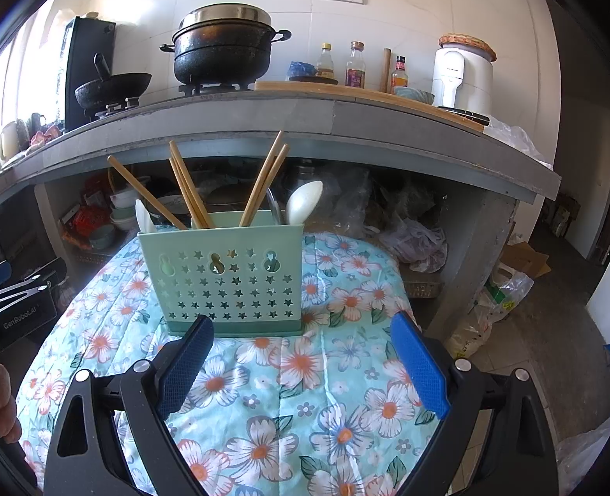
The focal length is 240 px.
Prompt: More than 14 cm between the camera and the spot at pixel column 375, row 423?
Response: Yes

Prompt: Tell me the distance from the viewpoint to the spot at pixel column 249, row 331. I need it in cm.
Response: 27.9 cm

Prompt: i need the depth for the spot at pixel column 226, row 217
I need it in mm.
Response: 282 mm

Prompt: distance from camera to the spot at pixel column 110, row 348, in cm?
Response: 22.2 cm

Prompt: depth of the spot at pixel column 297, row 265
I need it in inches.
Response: 9.9 in

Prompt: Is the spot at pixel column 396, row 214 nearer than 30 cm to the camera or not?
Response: No

